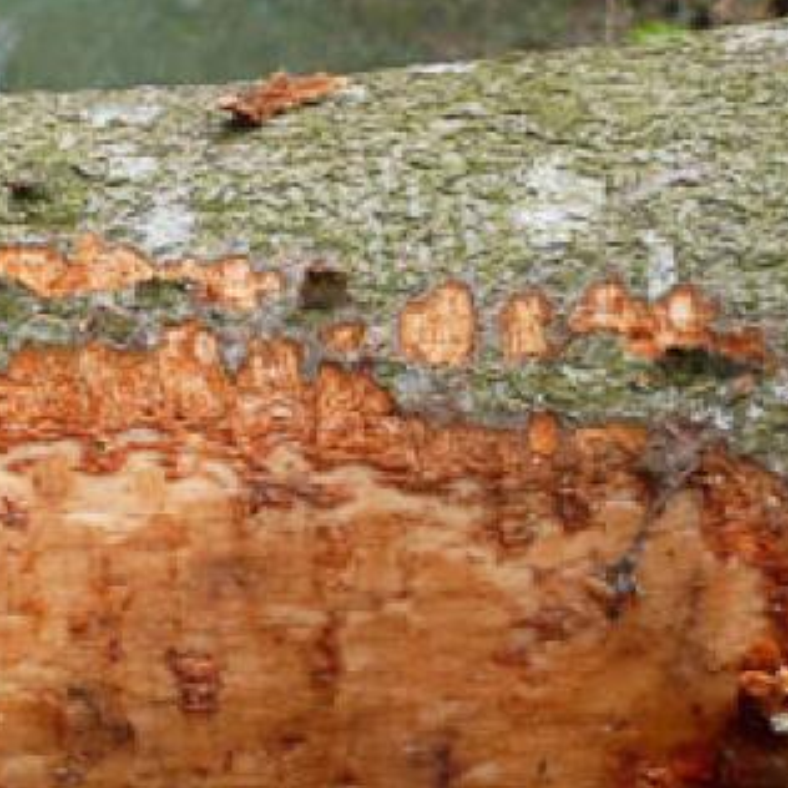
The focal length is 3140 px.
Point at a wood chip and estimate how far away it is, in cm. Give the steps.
Pixel: (278, 96)
Edges: (223, 110), (342, 78)
Size in pixels = √((342 − 223)² + (110 − 78)²) = 123 px
Physical size ≈ 3.4 cm
Depth = focal length × physical size / size in pixels = 3140 × 3.4 / 123 = 86.8 cm
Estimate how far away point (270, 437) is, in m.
0.82
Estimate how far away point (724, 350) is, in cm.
82.4
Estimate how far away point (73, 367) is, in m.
0.83
